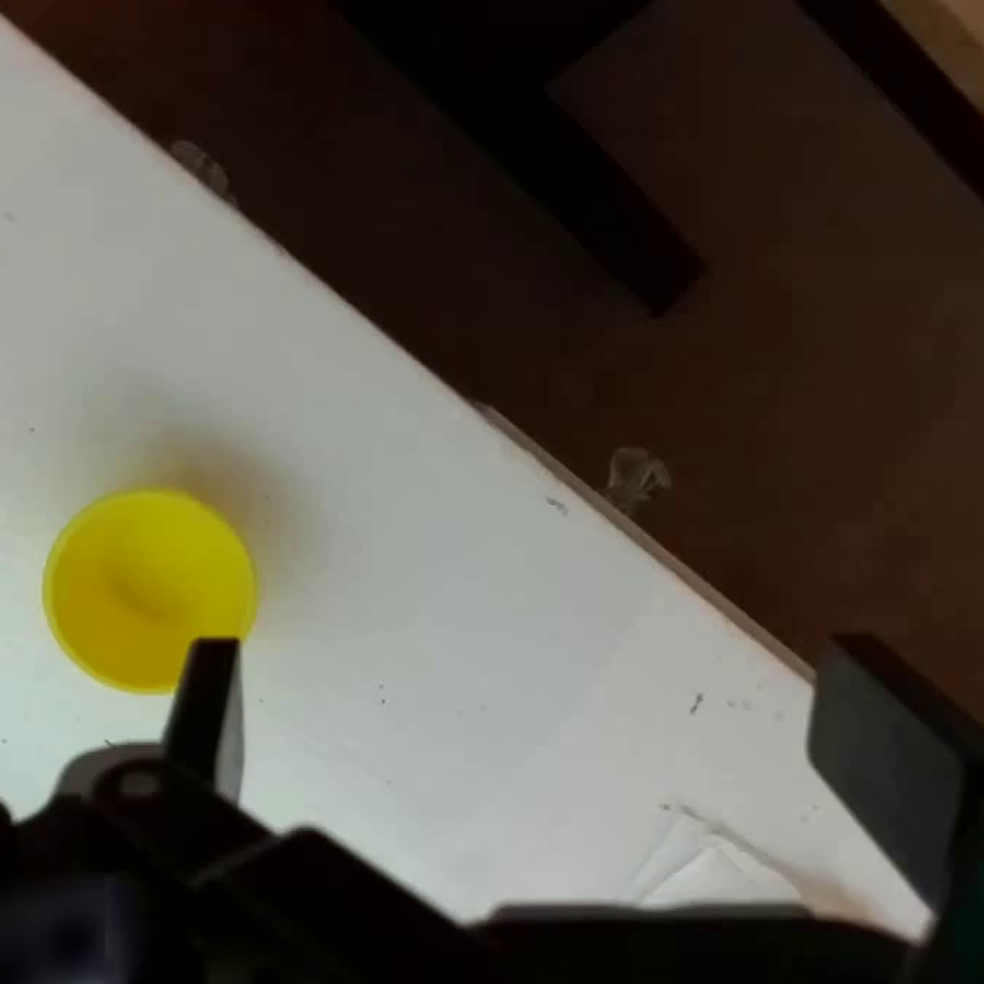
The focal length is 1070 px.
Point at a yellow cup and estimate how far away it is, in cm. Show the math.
Pixel: (147, 580)
Edges: (61, 647), (228, 526)
Size in pixels = √((228 - 61)² + (647 - 526)²) = 206 px
Actual size ≈ 5.7 cm
Depth = focal length · actual size / size in pixels = 1070 · 5.7 / 206 = 29.6 cm
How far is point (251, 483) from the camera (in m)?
0.326
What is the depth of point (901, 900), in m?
0.368
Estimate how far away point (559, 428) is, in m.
1.054
